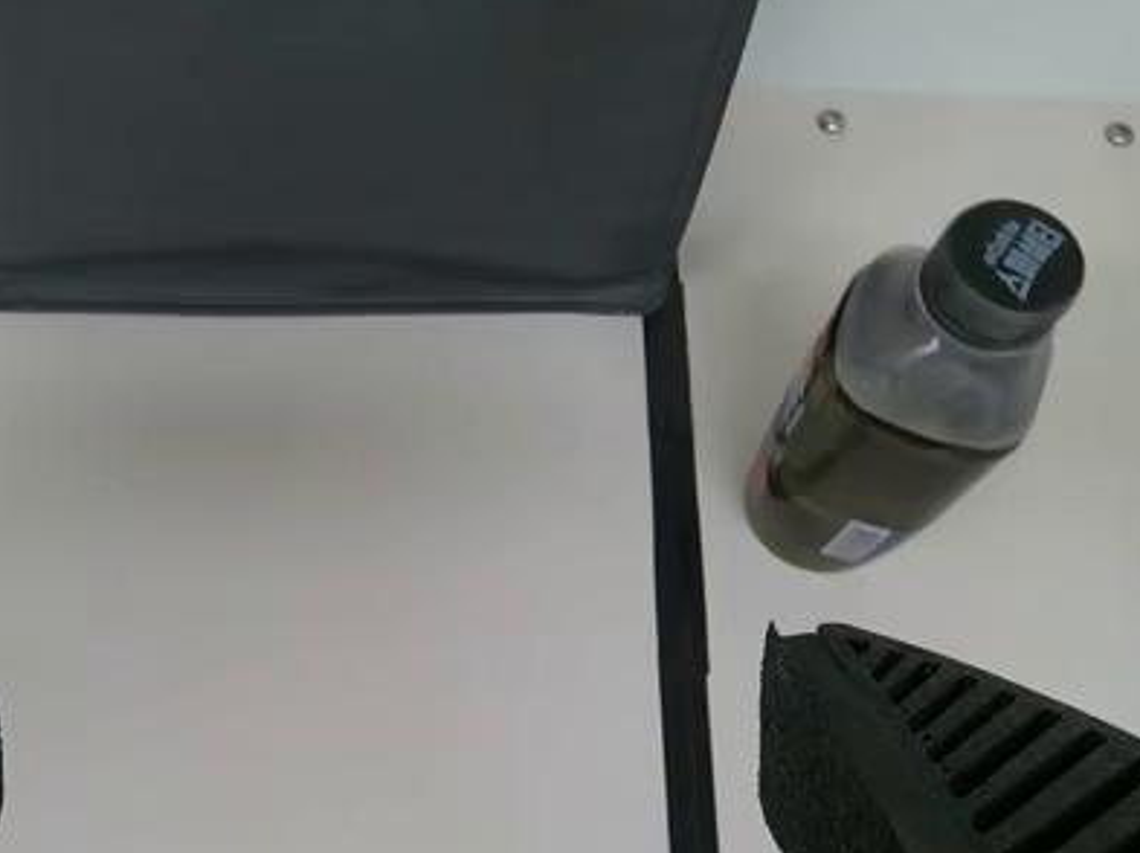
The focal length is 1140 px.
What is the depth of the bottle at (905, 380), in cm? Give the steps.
Physical span: about 6.8 cm
Edge pixels: (823, 334), (1020, 444)
Span in the image = sqrt((1020 - 823)^2 + (444 - 334)^2) = 226 px
Distance = focal length * physical span / span in the image = 1140 * 6.8 / 226 = 34.3 cm
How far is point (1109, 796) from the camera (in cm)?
8.4
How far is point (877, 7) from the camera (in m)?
0.500
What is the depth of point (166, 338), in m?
0.480
